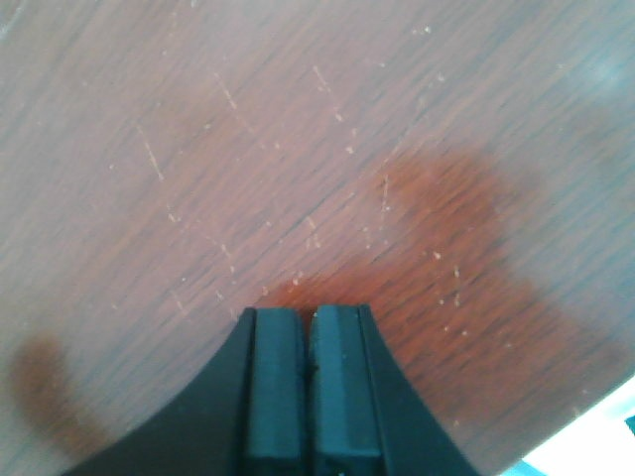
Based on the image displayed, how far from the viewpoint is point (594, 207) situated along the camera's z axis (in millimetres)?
107

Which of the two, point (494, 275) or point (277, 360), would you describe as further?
point (494, 275)

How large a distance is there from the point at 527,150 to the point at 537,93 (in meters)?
0.01

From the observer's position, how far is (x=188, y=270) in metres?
0.13

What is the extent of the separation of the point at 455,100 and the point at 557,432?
0.08m

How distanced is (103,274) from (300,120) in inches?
2.68

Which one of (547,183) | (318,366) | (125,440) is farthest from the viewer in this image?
(547,183)

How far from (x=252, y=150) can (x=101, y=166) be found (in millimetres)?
43

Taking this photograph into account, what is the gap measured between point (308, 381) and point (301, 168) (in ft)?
0.17

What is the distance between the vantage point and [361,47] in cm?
11.5

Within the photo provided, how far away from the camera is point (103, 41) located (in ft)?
0.42

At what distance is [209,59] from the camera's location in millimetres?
124

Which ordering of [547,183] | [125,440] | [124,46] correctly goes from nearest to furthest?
[125,440]
[547,183]
[124,46]

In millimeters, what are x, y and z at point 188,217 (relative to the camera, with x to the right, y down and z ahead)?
(-31, 0, 127)

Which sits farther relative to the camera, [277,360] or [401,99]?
[401,99]

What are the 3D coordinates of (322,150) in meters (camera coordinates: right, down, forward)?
(0.004, -0.016, 0.118)

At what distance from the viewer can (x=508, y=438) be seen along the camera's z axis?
0.374 feet

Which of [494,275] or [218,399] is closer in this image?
[218,399]

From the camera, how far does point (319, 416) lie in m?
0.07

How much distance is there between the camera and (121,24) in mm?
128

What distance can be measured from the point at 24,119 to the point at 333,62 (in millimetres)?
86

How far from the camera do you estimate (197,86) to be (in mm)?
125

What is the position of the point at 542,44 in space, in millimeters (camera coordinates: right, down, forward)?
(51, -37, 106)
